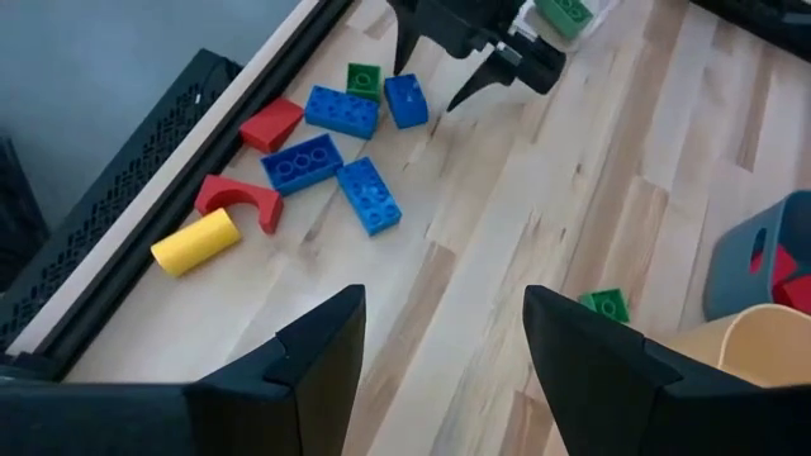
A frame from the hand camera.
**Is a right pan the correct fix for the yellow cylinder block @ <209, 234> being off-centre?
1) no 2) yes**
1) no

**If this image were a map with north pointing up, which of the red block @ <266, 131> or the yellow cylinder block @ <209, 234> would lie further north?
1) the yellow cylinder block 2) the red block**
2) the red block

**Would nudging the yellow cylinder block @ <209, 234> a little to the left in the camera's view make the gap between the yellow cylinder block @ <209, 234> and the gripper smaller or larger?
1) smaller 2) larger**
2) larger

**Viewing the camera frame through a mirror by mistake, on which side of the gripper would the red block @ <266, 131> seem to be, right or left?
1) right 2) left**
1) right

